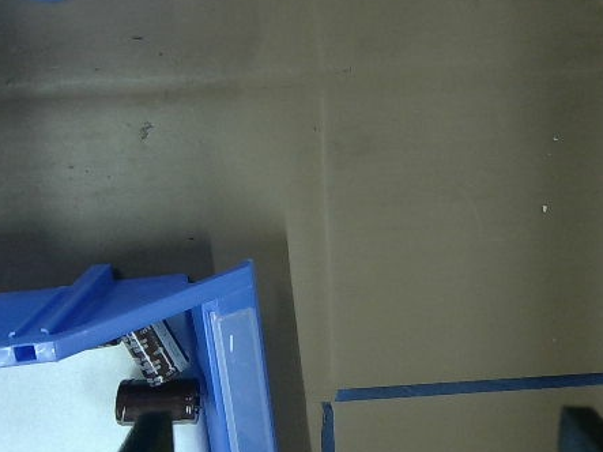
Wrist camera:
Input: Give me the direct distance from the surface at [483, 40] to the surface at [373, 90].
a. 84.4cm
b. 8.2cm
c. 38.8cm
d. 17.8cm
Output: b
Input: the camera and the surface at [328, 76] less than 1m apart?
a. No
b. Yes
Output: b
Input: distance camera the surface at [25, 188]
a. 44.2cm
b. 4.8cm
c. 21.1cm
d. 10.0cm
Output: a
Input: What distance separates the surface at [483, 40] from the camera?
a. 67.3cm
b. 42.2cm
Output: b
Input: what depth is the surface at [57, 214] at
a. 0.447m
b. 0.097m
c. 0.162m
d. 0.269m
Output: a
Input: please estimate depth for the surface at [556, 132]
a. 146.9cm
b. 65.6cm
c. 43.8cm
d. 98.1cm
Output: c
